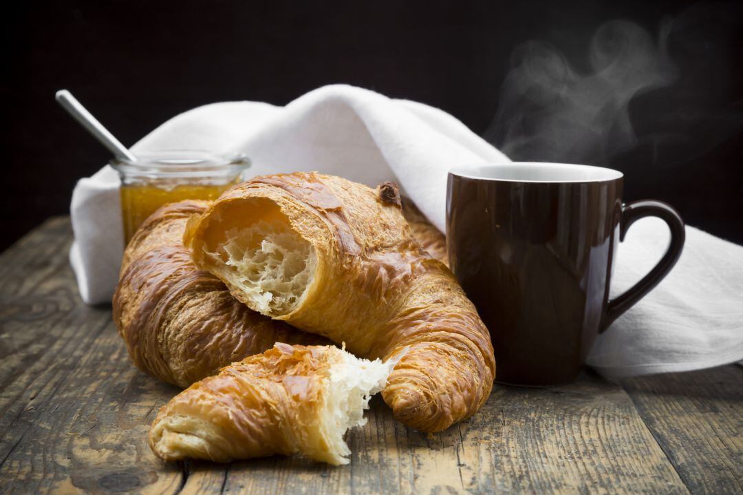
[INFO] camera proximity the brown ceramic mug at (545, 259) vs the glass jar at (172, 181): The brown ceramic mug.
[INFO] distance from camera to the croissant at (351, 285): 0.51 meters.
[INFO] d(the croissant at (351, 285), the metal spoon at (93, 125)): 0.21 meters.
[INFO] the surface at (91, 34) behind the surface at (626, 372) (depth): 0.39 meters.
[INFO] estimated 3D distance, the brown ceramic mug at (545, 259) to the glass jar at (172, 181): 0.22 meters.
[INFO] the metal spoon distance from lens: 0.64 meters.
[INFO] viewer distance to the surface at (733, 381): 0.56 meters.
